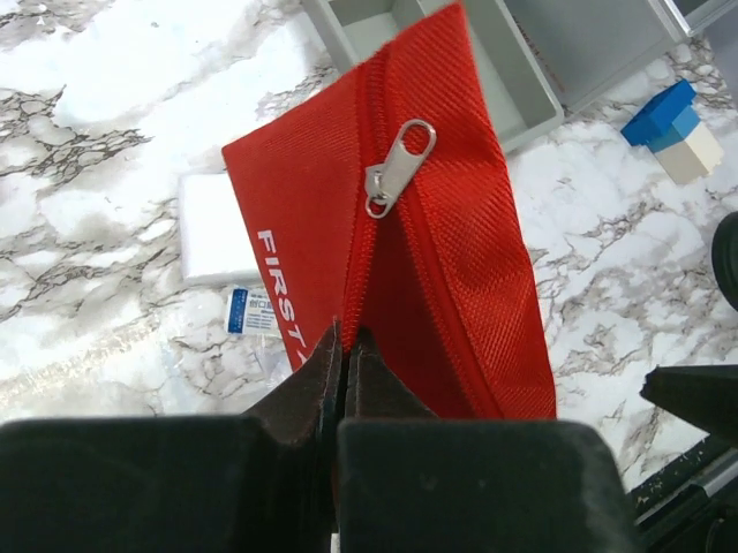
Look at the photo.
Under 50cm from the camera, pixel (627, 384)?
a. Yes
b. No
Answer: a.
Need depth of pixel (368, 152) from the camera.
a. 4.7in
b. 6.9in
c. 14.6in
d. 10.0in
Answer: a.
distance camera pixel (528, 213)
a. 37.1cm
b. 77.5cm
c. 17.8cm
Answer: a.
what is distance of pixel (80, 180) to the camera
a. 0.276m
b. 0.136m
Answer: a.
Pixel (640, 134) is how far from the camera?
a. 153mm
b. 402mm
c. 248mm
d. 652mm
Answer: b.
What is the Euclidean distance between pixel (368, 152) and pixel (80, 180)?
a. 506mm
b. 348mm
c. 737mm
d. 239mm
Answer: d.
